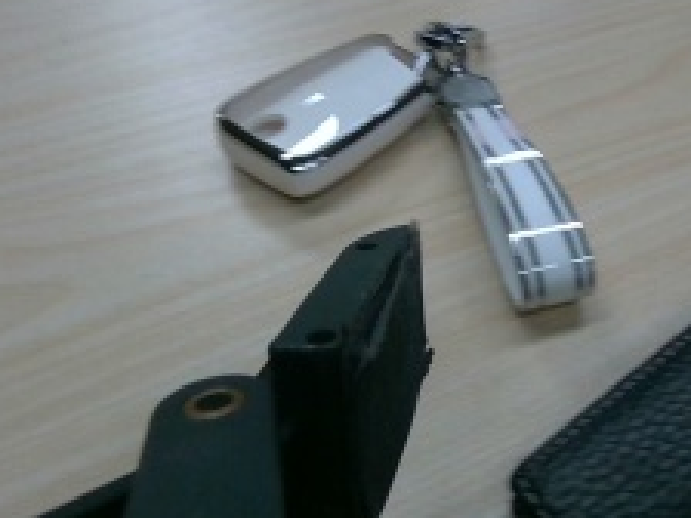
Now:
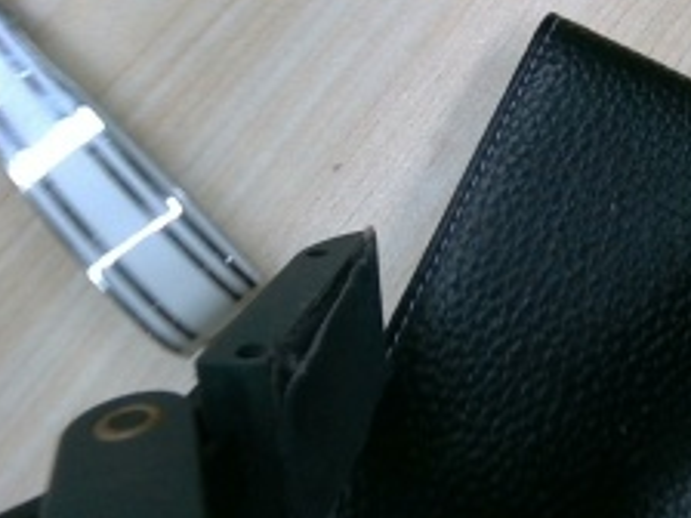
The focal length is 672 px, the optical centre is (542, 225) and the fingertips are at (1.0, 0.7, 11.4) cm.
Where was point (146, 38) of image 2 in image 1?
[564, 155]
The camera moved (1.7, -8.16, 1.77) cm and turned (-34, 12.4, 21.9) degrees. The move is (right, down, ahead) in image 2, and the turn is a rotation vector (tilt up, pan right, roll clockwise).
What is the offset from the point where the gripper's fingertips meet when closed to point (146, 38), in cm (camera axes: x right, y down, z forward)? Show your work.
Match in image 1: (564, 155)
Lens distortion: small
With the camera's turn undone = (564, 155) rotated by (34, -12.4, -21.9) degrees = (269, -306)
Shift in y = -306 − 38 = -344 px
Pixels from centre = -306 − 225 = -531 px
Depth = (focal length × move down − pixels from centre × move ahead) ÷ shift = (672 × (-8.16) − (-531) × 1.77) ÷ (-344) = (-5483.52 − (-939.87)) ÷ (-344) = -4543.65 ÷ (-344) = 13.2 cm
Right of the camera = (x − centre x) × depth ÷ focal length = (146 − 542) × 13.2 ÷ 672 = -7.8 cm
Down from the camera = (y − centre y) × depth ÷ focal length = (38 − 225) × 13.2 ÷ 672 = -3.7 cm
Offset = (right, down, depth) − fingertips = (-7.8, -3.7, 13.2) − (1.0, 0.7, 11.4) = (-8.8, -4.4, 1.8) cm
Between the fingers? no
